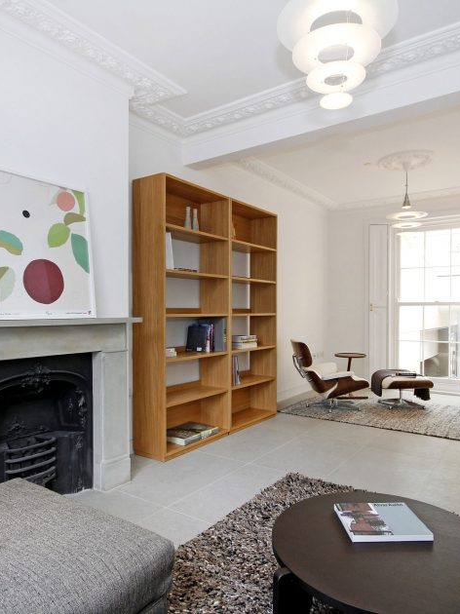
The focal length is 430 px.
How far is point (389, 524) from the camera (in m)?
1.571
